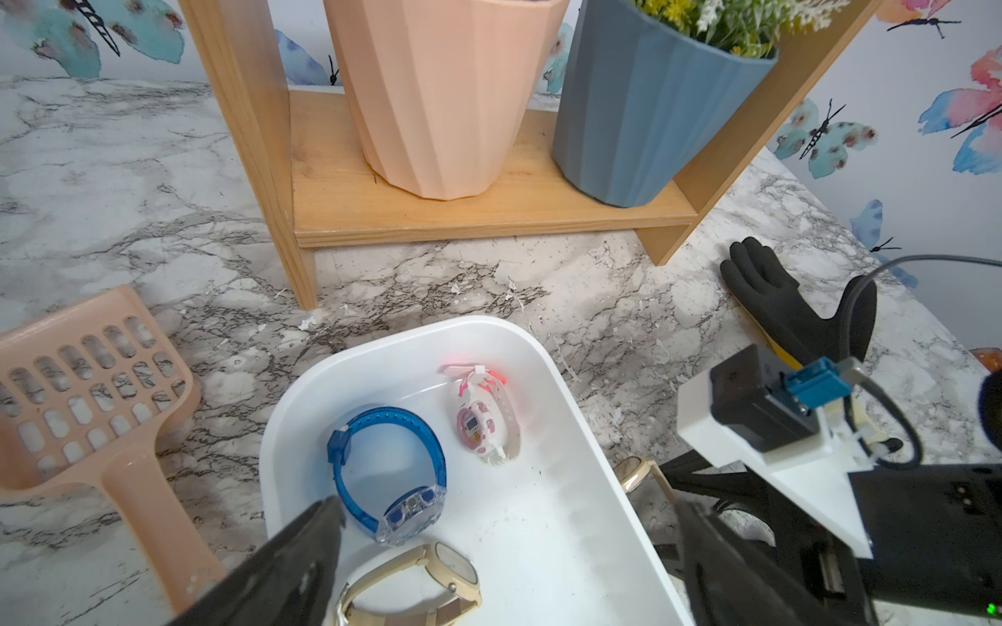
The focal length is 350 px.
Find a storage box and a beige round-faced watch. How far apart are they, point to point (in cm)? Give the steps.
Storage box: pixel (541, 520), depth ≈ 23.9 cm
Beige round-faced watch: pixel (640, 470), depth ≈ 23.9 cm
Difference across the image ≈ 7.5 cm
Depth difference = 23.9 - 23.9 = 0.0 cm
Distance = √(difference across the image² + depth difference²) = √(7.5² + 0.0²) = 7.5 cm
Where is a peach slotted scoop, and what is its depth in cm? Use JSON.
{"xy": [92, 389], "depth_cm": 21.5}
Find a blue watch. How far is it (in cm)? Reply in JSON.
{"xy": [390, 465], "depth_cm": 23.0}
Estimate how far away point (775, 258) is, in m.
0.434
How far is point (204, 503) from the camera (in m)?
0.202
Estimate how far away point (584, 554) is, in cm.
23.3
